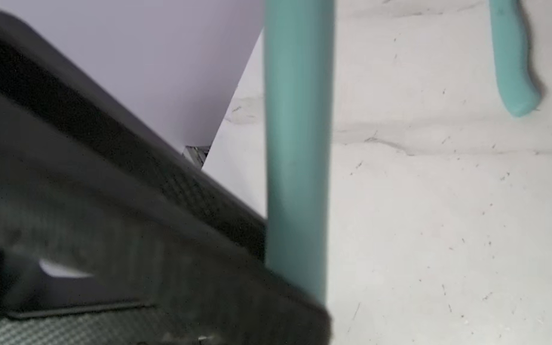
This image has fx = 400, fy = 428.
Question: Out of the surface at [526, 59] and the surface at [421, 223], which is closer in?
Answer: The surface at [526, 59].

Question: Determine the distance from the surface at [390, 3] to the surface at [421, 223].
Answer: ~17 centimetres.

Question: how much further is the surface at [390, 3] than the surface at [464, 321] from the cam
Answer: ~9 centimetres.

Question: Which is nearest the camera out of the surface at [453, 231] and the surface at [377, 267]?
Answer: The surface at [453, 231].

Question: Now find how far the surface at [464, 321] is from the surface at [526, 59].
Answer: ~16 centimetres.

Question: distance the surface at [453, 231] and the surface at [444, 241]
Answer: ~1 centimetre.

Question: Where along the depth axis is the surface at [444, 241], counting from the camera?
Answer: ~27 centimetres.

